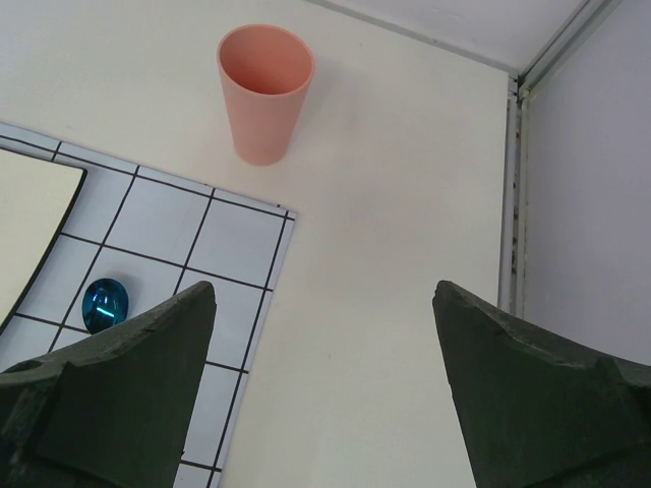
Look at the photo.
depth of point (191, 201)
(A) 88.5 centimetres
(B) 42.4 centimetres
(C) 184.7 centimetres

B

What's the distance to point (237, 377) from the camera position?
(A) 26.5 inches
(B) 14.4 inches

B

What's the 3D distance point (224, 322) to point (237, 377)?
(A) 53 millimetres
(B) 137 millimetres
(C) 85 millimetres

A

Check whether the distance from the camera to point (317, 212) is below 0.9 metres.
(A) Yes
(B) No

A

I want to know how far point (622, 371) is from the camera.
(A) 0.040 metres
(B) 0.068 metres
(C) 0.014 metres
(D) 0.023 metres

B

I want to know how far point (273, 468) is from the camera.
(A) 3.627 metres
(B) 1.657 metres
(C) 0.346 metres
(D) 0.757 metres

C

